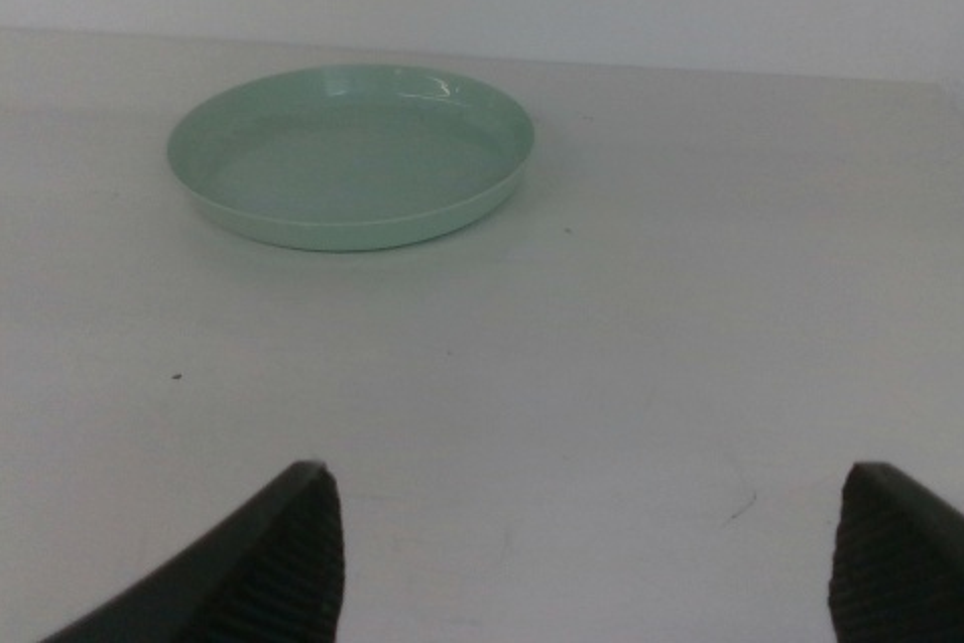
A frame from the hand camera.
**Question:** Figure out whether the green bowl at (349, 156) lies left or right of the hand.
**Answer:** The green bowl at (349, 156) lies to the gripper's left.

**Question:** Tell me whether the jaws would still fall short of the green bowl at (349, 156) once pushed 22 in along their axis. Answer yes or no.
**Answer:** no

